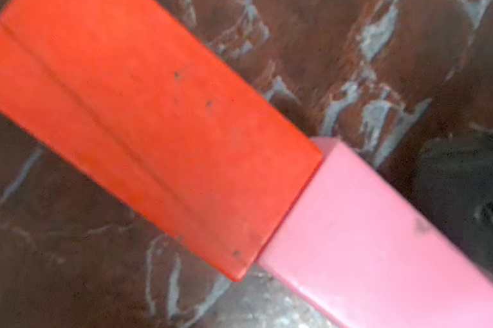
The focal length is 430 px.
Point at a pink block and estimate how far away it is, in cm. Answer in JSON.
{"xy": [356, 250], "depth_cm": 8.8}
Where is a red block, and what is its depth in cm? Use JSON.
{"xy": [82, 62], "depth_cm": 7.3}
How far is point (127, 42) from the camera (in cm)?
7.4
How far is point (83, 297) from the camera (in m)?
0.090
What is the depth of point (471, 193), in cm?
9.2
